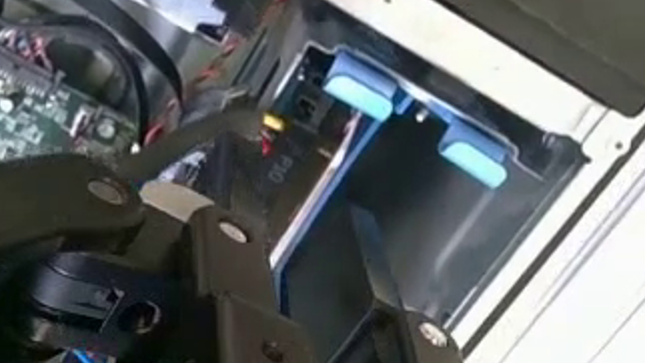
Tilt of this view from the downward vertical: 23 degrees
